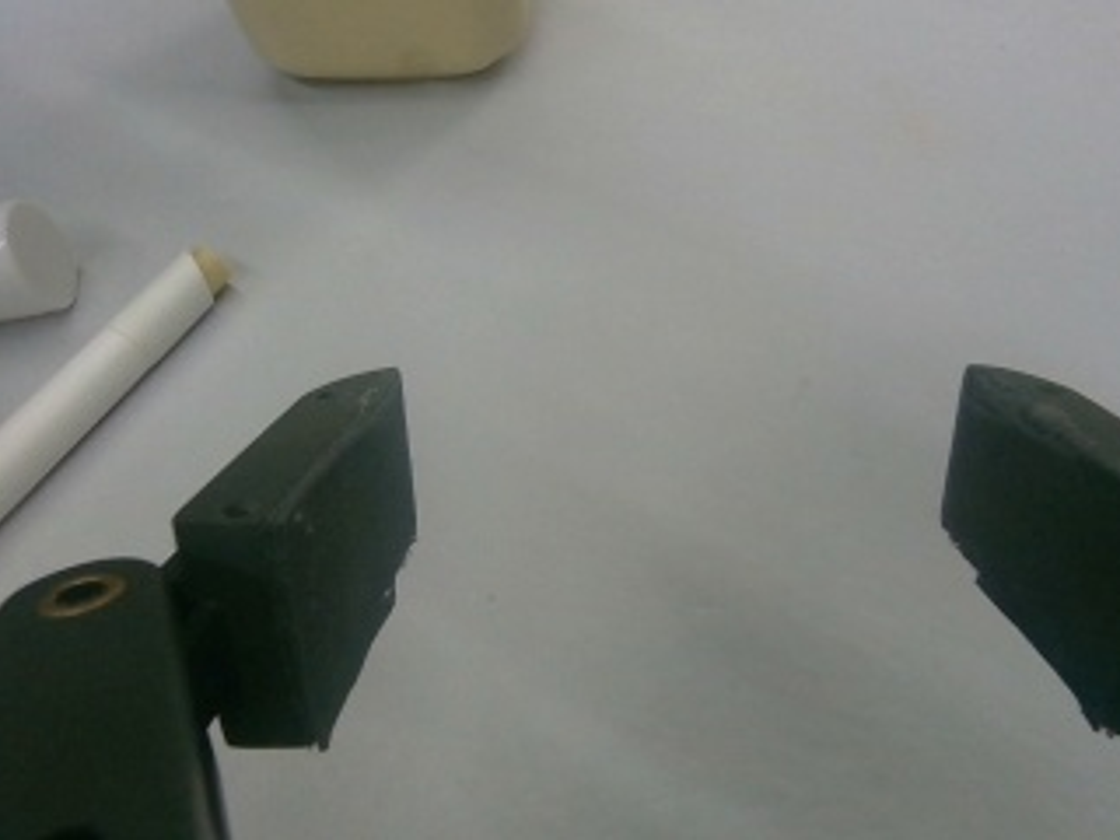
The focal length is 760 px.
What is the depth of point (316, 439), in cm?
8.0
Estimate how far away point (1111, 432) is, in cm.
8.2
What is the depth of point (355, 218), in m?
0.20
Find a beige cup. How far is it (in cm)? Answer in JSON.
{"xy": [330, 40], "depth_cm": 20.8}
